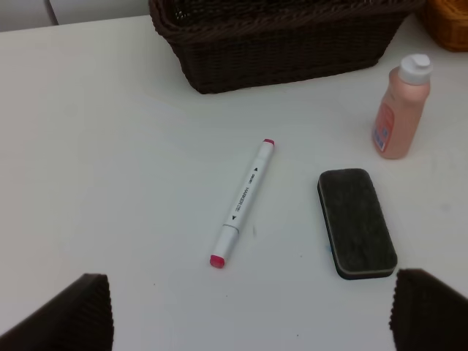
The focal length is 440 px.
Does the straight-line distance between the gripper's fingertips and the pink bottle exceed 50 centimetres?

Nope

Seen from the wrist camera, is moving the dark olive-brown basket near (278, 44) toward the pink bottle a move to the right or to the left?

Right

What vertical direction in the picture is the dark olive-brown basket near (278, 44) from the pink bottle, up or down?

Up

